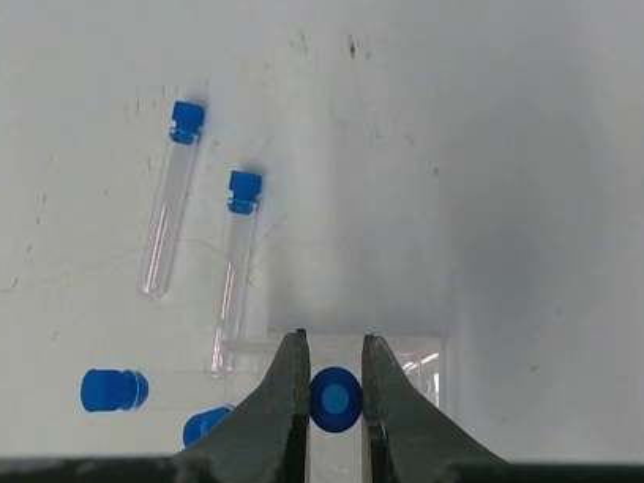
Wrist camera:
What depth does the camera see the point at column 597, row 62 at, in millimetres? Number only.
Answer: 209
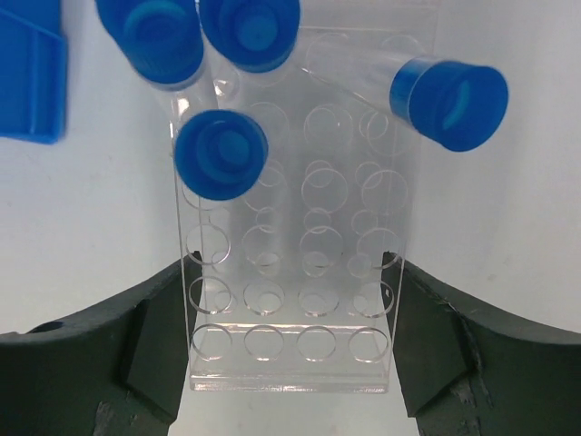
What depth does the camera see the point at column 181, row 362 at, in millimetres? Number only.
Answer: 118
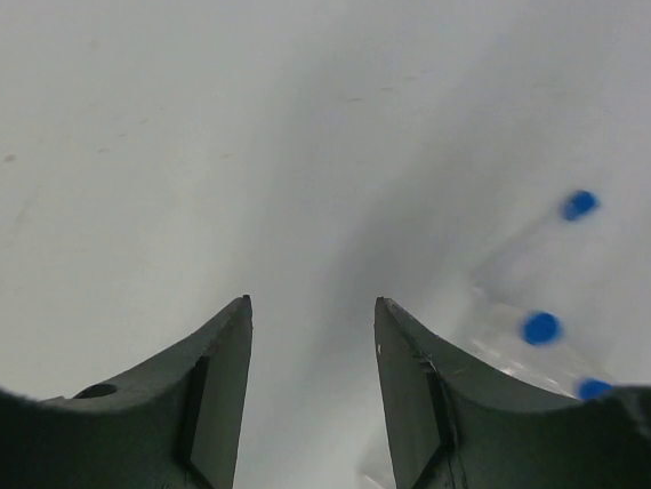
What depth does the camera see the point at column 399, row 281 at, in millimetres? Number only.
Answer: 261
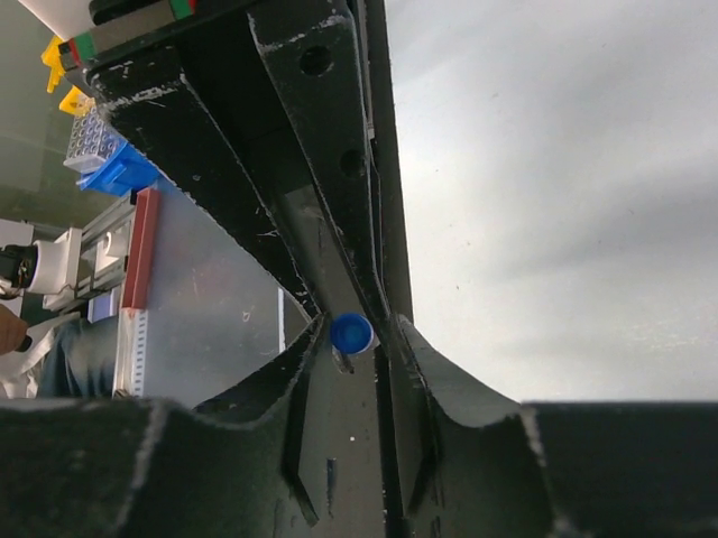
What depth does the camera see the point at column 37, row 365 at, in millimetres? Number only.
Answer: 918
